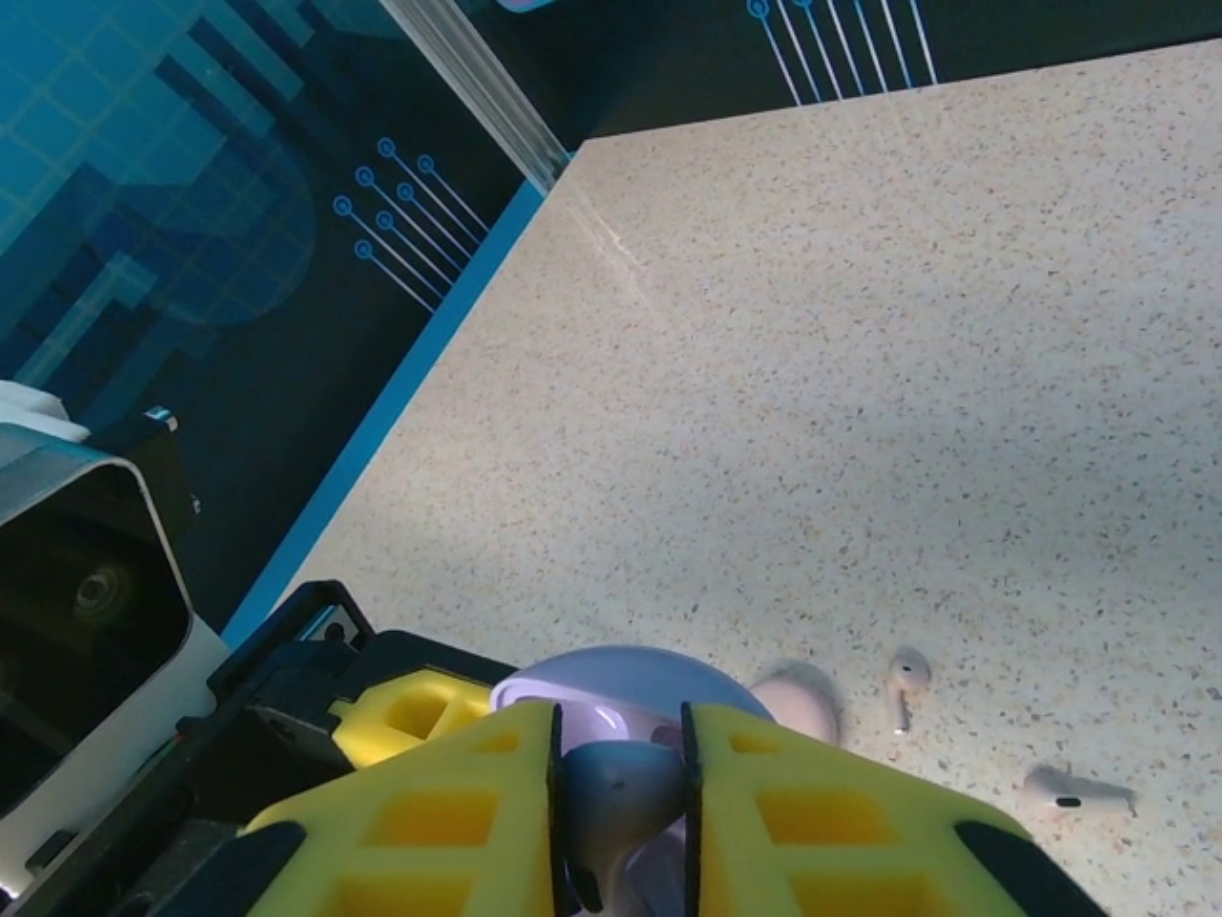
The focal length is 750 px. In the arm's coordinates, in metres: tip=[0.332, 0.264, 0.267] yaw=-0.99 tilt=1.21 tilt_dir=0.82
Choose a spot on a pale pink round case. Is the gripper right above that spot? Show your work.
Pale pink round case: at (799, 703)
Going straight down, the gripper lands at: (624, 744)
Gap right in the picture ≈ -0.055 m (measured in the arm's xy plane; from this camera angle, the point appears right of the landing spot)
Gap up in the picture ≈ 0.093 m
Picture right, in the arm's axes = (cos(yaw), sin(yaw)) = (cos(-0.99), sin(-0.99)) = (0.549, -0.836)
Picture up, in the arm's axes = (-sin(yaw), cos(yaw)) = (0.836, 0.549)
Move = gap right × picture right + gap up × picture up = -0.055 × (0.549, -0.836) + 0.093 × (0.836, 0.549) = (0.048, 0.097) m
Goal = tip + move = (0.332, 0.264) + (0.048, 0.097) = (0.380, 0.361) m
Length of the move = √(0.048² + 0.097²) = 0.108 m
Lined up (within 0.02 m)? 0.108 ≥ 0.02, so no
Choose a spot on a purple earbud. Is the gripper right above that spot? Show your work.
Purple earbud: at (621, 807)
Going straight down, the gripper lands at: (624, 744)
Gap right in the picture ≈ 0.005 m
Gap up in the picture ≈ -0.011 m
Picture right, in the arm's axes = (cos(yaw), sin(yaw)) = (cos(-0.99), sin(-0.99)) = (0.549, -0.836)
Picture up, in the arm's axes = (-sin(yaw), cos(yaw)) = (0.836, 0.549)
Move = gap right × picture right + gap up × picture up = 0.005 × (0.549, -0.836) + (-0.011) × (0.836, 0.549) = (-0.006, -0.010) m
Goal = tip + move = (0.332, 0.264) + (-0.006, -0.010) = (0.326, 0.254) m
Length of the move = √((-0.006)² + (-0.010)²) = 0.012 m
Lined up (within 0.02 m)? 0.012 < 0.02, so yes
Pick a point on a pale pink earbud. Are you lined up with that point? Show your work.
Pale pink earbud: at (905, 673)
Going straight down, the gripper lands at: (624, 744)
Gap right in the picture ≈ -0.008 m (measured in the arm's xy plane; from this camera angle, the point appears right of the landing spot)
Gap up in the picture ≈ 0.100 m
Picture right, in the arm's axes = (cos(yaw), sin(yaw)) = (cos(-0.99), sin(-0.99)) = (0.549, -0.836)
Picture up, in the arm's axes = (-sin(yaw), cos(yaw)) = (0.836, 0.549)
Move = gap right × picture right + gap up × picture up = -0.008 × (0.549, -0.836) + 0.100 × (0.836, 0.549) = (0.079, 0.062) m
Goal = tip + move = (0.332, 0.264) + (0.079, 0.062) = (0.411, 0.326) m
Length of the move = √(0.079² + 0.062²) = 0.100 m
Lined up (within 0.02 m)? 0.100 ≥ 0.02, so no
